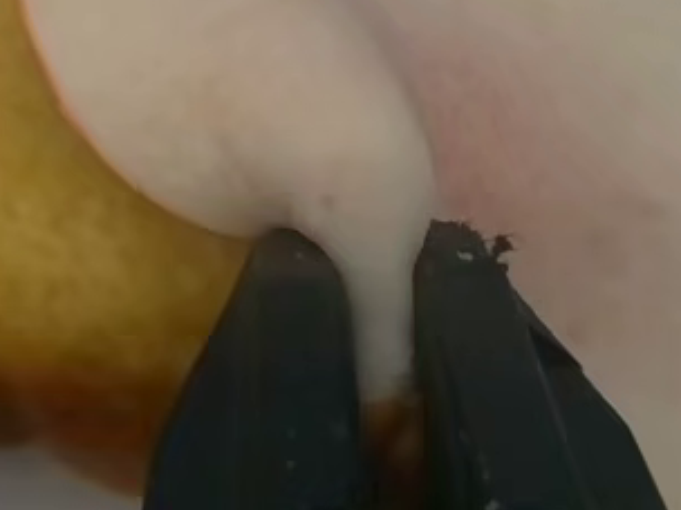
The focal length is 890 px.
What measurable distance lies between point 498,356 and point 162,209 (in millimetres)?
40

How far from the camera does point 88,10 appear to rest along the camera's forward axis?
9.3 centimetres

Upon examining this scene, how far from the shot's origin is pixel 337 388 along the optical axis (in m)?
0.069

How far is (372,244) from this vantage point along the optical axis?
0.081m

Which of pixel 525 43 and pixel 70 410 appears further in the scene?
pixel 525 43

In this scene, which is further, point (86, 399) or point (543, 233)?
point (543, 233)

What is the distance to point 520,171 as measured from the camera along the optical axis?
0.128 metres

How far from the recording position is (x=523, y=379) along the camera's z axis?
7.1 cm

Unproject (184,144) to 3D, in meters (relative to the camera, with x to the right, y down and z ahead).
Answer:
(-0.016, -0.011, 0.090)

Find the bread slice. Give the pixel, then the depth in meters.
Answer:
(549, 90), 0.142 meters

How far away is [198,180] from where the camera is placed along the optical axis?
90mm

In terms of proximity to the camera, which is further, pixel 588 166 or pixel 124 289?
pixel 588 166

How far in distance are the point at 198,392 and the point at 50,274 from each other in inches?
1.24

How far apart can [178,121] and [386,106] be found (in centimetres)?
2.1

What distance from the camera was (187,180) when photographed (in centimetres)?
9.1

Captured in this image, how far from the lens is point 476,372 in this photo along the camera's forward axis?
7.1 centimetres

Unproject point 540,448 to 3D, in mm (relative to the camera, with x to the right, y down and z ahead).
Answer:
(14, 14, 66)

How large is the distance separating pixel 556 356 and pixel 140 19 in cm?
5.3
